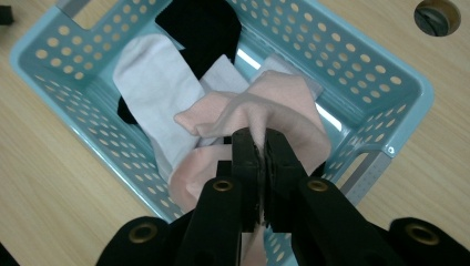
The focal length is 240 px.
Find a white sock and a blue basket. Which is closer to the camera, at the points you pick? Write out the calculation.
White sock: at (155, 80), depth ≈ 27.0 cm
Blue basket: at (374, 102), depth ≈ 23.3 cm
Comparison: 23.3 < 27.0
Closer: blue basket
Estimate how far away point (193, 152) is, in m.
0.227
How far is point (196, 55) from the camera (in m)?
0.268
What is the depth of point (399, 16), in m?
0.279
